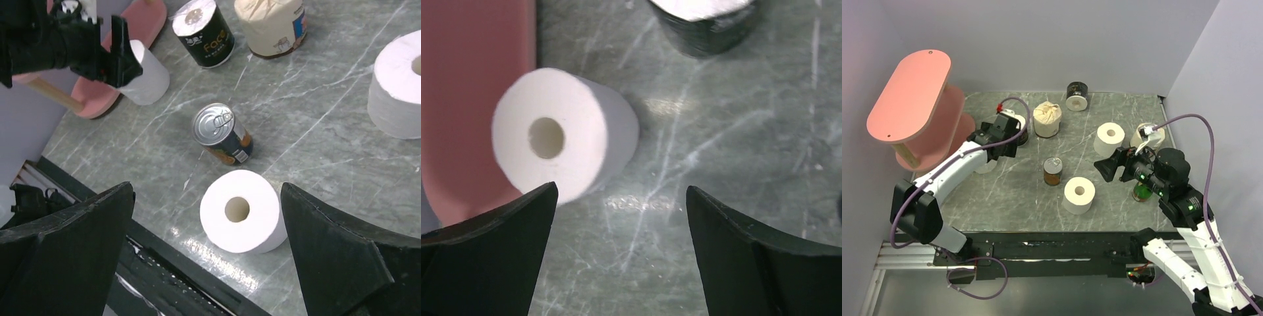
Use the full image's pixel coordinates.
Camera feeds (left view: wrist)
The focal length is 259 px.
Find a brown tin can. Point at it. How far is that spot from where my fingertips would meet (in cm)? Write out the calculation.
Where the fingertips would meet: pixel (206, 188), depth ≈ 14.9 cm
Brown tin can: pixel (222, 134), depth ≈ 38.8 cm
Forward = object depth - fingertip depth = 38.8 - 14.9 = 23.9 cm
Right of the fingertips ≈ 1.6 cm
Down from the fingertips ≈ -5.1 cm
Distance = sqrt(forward^2 + right^2 + down^2) = sqrt(23.9^2 + 1.6^2 + (-5.1)^2) = 24.5 cm
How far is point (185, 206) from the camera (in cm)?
49.6
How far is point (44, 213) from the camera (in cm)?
52.0
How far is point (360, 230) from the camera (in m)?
0.078
